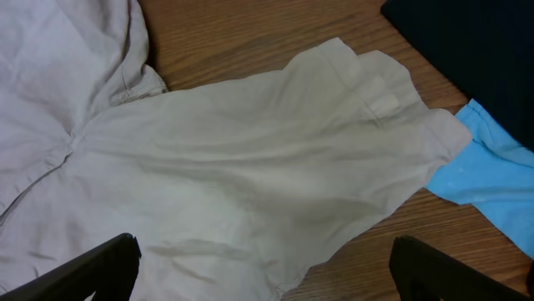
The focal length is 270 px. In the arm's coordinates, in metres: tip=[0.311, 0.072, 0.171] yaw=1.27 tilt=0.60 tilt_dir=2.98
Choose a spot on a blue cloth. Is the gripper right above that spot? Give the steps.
Blue cloth: at (486, 179)
Spot straight below the gripper: (282, 214)
Gap right in the image ≈ 0.194 m
Gap up in the image ≈ 0.034 m
Image right, in the arm's axes = (cos(yaw), sin(yaw)) = (cos(1.27), sin(1.27)) = (0.296, 0.955)
Image up, in the arm's axes = (-sin(yaw), cos(yaw)) = (-0.955, 0.296)
Move = gap right × image right + gap up × image up = 0.194 × (0.296, 0.955) + 0.034 × (-0.955, 0.296) = (0.025, 0.195) m
New position = tip + move = (0.311, 0.072) + (0.025, 0.195) = (0.336, 0.267) m
Length of the move = √(0.025² + 0.195²) = 0.197 m
Lined up (within 0.02 m)? 0.197 ≥ 0.02, so no
